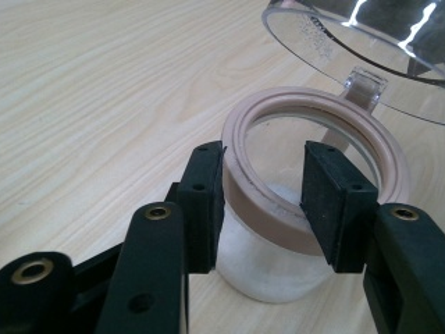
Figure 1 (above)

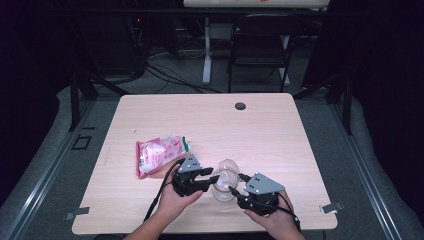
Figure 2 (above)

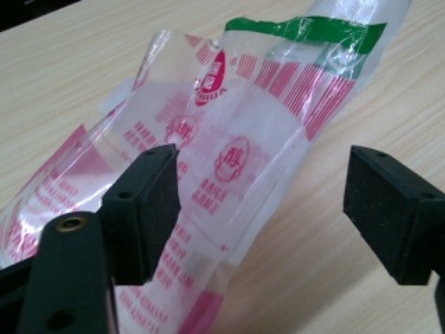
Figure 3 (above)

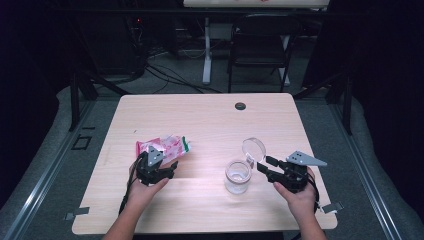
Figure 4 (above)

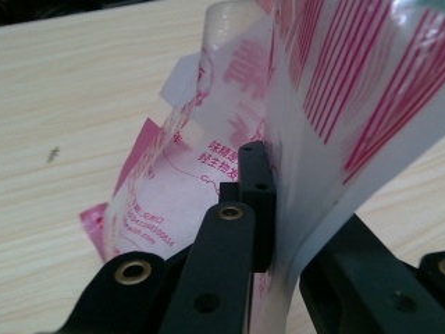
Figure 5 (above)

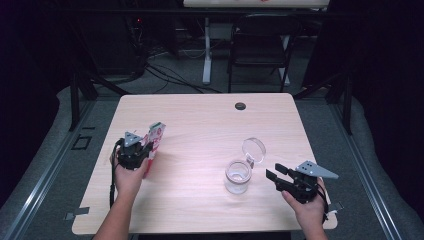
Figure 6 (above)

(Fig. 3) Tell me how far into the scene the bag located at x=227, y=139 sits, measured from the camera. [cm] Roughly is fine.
13 centimeters
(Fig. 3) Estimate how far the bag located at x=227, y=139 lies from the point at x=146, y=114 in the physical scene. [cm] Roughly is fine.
4 centimeters
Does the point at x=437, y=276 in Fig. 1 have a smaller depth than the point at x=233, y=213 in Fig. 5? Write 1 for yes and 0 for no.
1
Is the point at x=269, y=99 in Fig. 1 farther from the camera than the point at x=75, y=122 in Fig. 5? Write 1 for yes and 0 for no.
0
